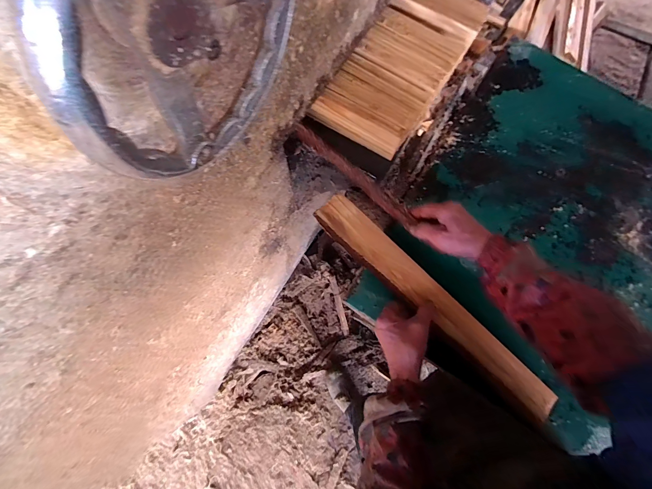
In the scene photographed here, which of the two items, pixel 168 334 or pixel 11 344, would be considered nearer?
pixel 11 344

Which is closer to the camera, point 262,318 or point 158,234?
point 158,234

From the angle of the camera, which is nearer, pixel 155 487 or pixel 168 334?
pixel 168 334

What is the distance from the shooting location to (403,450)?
0.379m

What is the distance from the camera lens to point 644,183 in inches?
22.98

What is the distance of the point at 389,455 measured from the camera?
14.86 inches

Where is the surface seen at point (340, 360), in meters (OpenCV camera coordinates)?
(0.057, 0.465, 1.267)

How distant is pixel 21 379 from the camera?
258mm

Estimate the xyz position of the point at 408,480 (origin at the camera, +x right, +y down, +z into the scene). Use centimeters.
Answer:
(9.4, 26.9, 35.8)

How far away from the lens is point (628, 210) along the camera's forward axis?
0.574 m

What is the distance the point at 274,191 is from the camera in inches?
21.55

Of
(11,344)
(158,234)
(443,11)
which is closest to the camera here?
(11,344)

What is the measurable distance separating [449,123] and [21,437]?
743mm

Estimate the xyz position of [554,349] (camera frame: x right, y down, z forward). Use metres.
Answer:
(0.281, 0.129, 0.388)

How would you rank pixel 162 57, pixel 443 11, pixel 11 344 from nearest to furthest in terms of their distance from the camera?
1. pixel 162 57
2. pixel 11 344
3. pixel 443 11

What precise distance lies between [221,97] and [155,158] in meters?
0.139

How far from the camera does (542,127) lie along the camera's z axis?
612 millimetres

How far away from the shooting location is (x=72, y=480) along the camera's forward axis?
0.445 meters

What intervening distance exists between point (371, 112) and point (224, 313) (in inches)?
20.13

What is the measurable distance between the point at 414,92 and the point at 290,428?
3.999ft

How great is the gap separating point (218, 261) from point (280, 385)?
35.72 inches

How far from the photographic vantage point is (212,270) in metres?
0.496

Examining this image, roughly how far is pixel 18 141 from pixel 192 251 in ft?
0.816
